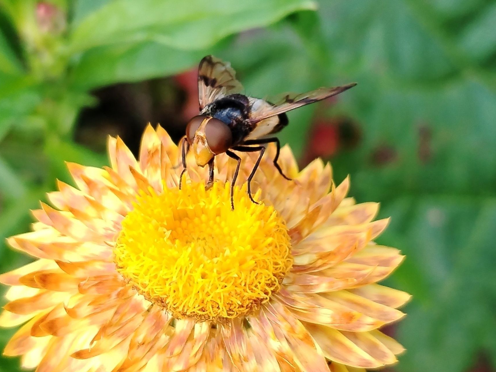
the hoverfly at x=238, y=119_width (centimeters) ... 2.0
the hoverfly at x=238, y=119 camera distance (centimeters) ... 9.9
